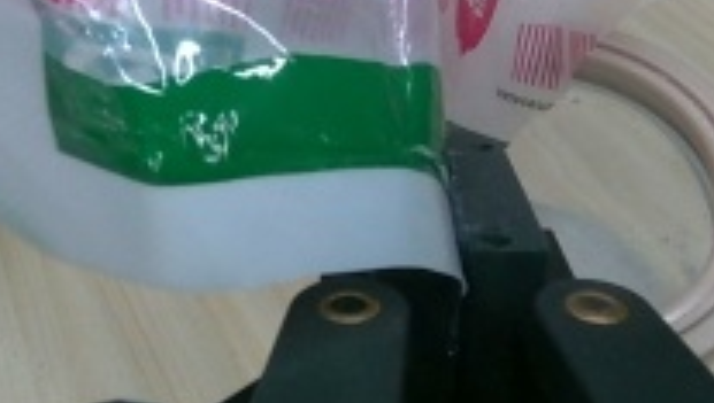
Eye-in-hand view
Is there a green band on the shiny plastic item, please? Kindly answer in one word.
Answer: Yes
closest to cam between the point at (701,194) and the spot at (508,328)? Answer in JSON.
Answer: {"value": "spot at (508,328)"}
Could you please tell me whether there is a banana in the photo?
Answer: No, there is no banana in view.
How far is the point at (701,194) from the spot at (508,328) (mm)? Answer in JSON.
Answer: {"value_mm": 82}
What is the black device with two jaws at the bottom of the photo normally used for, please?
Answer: Gripping and holding objects
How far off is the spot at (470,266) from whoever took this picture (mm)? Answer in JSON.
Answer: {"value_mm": 80}
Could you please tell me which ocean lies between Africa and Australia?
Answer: The Indian Ocean
